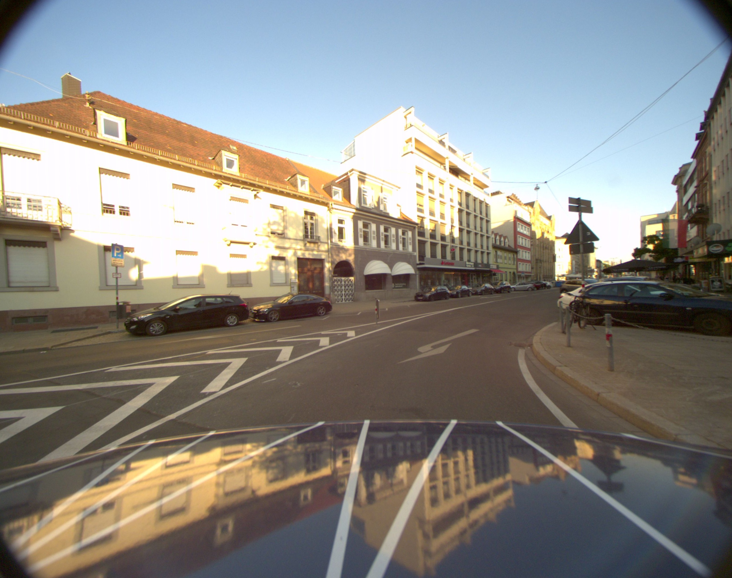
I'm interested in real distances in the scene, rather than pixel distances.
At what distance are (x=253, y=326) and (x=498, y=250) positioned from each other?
47.7 meters

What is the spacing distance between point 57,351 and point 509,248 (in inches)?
2331

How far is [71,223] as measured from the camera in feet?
36.8

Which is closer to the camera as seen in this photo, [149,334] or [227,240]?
[149,334]

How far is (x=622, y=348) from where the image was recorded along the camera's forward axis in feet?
18.8

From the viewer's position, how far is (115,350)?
7.99 meters

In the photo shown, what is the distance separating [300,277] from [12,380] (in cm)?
1466

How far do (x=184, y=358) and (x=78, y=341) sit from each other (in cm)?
611

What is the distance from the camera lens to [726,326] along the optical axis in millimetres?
6094

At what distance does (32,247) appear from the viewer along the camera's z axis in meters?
10.5

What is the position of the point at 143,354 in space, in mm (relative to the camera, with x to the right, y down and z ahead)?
(-6399, 1782, 7342)

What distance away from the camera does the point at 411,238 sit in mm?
28934

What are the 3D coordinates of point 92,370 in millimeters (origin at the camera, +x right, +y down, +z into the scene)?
(-6222, 1786, 5814)

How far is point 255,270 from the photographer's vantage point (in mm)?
16849

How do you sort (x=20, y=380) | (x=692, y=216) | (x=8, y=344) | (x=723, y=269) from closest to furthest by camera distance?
1. (x=20, y=380)
2. (x=8, y=344)
3. (x=723, y=269)
4. (x=692, y=216)

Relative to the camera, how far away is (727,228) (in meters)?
19.7

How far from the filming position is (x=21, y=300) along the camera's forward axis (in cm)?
1033

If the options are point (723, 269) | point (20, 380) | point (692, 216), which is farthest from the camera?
point (692, 216)

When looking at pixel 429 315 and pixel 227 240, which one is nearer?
pixel 429 315

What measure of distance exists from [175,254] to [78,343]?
6329 mm

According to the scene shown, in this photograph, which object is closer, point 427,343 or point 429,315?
point 427,343

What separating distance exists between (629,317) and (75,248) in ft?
69.2

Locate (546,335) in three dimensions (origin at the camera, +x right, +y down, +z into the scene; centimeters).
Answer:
(527, 128, 754)
